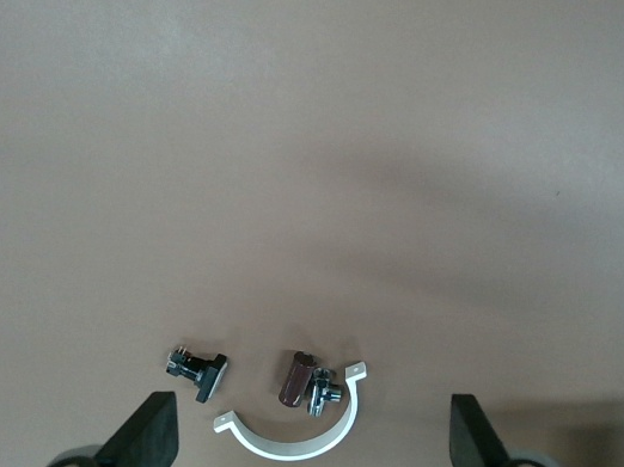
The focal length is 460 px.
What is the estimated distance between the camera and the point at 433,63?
1.568ft

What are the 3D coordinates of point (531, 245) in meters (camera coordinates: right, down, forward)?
(0.261, 0.014, 0.534)

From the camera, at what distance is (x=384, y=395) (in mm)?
583

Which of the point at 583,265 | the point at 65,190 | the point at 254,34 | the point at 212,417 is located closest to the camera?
the point at 254,34

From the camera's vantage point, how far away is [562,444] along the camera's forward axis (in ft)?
2.012

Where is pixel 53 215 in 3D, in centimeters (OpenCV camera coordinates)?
(-27.5, -1.9, 51.2)

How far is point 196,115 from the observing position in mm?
487

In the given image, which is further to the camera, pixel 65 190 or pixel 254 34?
pixel 65 190

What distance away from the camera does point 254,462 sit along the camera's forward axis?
0.603m

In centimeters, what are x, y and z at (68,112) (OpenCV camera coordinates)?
(-24.4, -12.1, 48.4)

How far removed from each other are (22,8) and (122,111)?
0.122 m

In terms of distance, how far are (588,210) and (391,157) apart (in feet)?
0.810

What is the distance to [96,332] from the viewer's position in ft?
1.802

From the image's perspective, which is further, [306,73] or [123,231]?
[123,231]

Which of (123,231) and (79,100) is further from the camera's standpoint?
(123,231)

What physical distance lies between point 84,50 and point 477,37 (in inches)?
15.51

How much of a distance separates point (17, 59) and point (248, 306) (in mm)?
339

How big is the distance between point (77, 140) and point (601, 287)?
626 millimetres

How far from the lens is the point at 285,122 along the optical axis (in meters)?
0.491

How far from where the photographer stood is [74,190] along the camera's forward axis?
505 millimetres

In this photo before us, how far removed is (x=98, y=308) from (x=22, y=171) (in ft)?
0.545

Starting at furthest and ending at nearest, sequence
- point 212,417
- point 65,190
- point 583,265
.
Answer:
point 212,417 → point 583,265 → point 65,190

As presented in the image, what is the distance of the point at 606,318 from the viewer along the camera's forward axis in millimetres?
562
